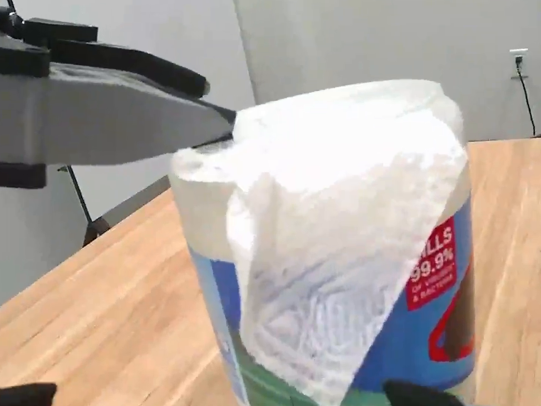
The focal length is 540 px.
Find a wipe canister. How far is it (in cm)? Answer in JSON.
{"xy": [321, 270], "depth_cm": 14.6}
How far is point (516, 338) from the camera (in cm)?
37.0
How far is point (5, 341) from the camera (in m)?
0.54
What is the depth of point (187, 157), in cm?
16.5
